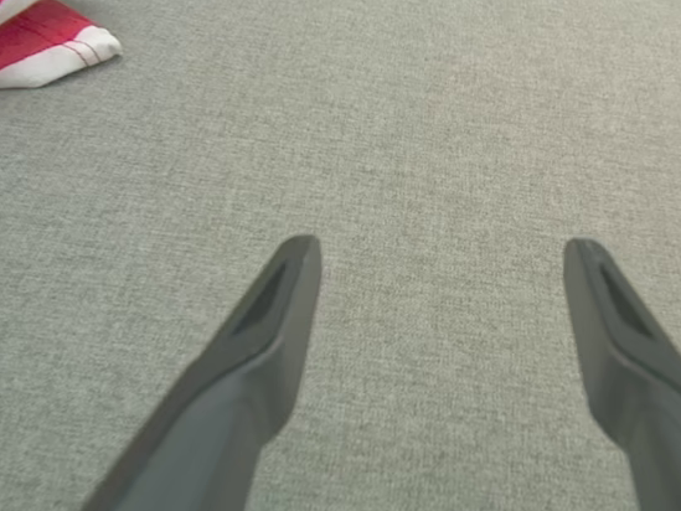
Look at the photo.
the spot at pixel x=347, y=32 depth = 29 centimeters
depth at the spot at pixel x=32, y=156 = 23 centimeters
estimated 3D distance, the spot at pixel x=290, y=292 to the spot at pixel x=14, y=164 = 17 centimeters
the spot at pixel x=475, y=191 camera range = 22 centimeters
line length the spot at pixel x=475, y=191 to the spot at pixel x=347, y=32 = 12 centimeters
